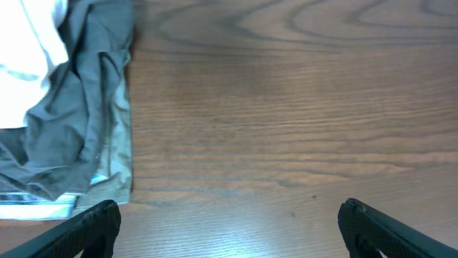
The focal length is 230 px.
(1) Which way is the dark cloth at x=51, y=150 from the gripper, left or right? Answer in a sentence.
Solution: I'd say left.
(2) How far forward, along the gripper's axis, is the dark cloth at x=51, y=150 from the tips of the jaws? Use cm. Roughly is fine. Tell me briefly.
Solution: 11 cm along the approach axis.
